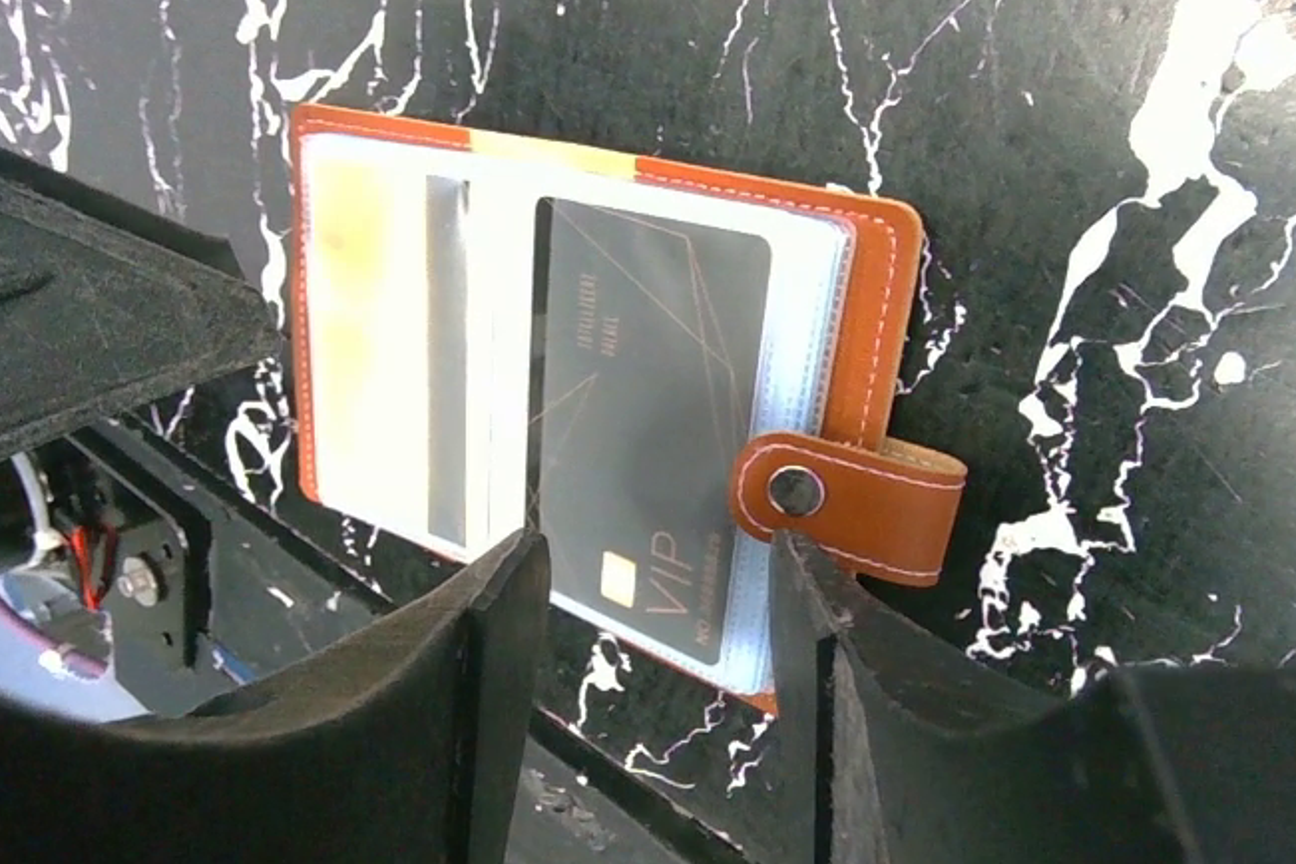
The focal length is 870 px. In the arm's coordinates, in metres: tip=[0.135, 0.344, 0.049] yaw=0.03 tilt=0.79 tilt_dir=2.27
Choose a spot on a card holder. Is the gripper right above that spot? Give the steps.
Card holder: pixel (699, 287)
Spot straight below the gripper: (713, 513)
Offset right in the image ≈ -0.003 m
Offset up in the image ≈ 0.043 m
Image right, in the arm's axes = (cos(yaw), sin(yaw)) = (cos(0.03), sin(0.03)) = (1.000, 0.030)
Image up, in the arm's axes = (-sin(yaw), cos(yaw)) = (-0.030, 1.000)
Move = offset right × image right + offset up × image up = -0.003 × (1.000, 0.030) + 0.043 × (-0.030, 1.000) = (-0.004, 0.043) m
New position = tip + move = (0.135, 0.344) + (-0.004, 0.043) = (0.131, 0.387) m
Distance to move = √((-0.004)² + 0.043²) = 0.043 m
Lined up (within 0.02 m)? 0.043 ≥ 0.02, so no
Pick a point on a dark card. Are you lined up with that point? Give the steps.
Dark card: pixel (646, 283)
Spot straight below the gripper: (713, 513)
Offset right in the image ≈ -0.014 m
Offset up in the image ≈ 0.043 m
Image right, in the arm's axes = (cos(yaw), sin(yaw)) = (cos(0.03), sin(0.03)) = (1.000, 0.030)
Image up, in the arm's axes = (-sin(yaw), cos(yaw)) = (-0.030, 1.000)
Move = offset right × image right + offset up × image up = -0.014 × (1.000, 0.030) + 0.043 × (-0.030, 1.000) = (-0.015, 0.043) m
New position = tip + move = (0.135, 0.344) + (-0.015, 0.043) = (0.120, 0.387) m
Distance to move = √((-0.015)² + 0.043²) = 0.046 m
Lined up (within 0.02 m)? 0.046 ≥ 0.02, so no
